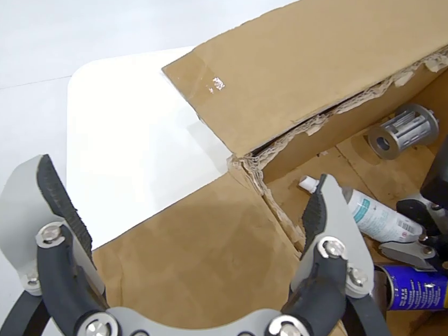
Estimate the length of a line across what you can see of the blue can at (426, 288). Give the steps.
Real size ~ 3.7 cm
Endpoints: (426, 270), (426, 309)
Size in the image = 309 - 270 = 39 px
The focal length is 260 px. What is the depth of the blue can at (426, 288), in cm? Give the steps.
Depth = focal length * real size / size in the image = 260 * 3.7 / 39 = 24.7 cm
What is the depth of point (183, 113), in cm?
35.6
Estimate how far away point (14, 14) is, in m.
1.420
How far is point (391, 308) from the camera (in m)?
0.233
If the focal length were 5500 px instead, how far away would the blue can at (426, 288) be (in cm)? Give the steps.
Depth = focal length * real size / size in the image = 5500 * 3.7 / 39 = 521.8 cm
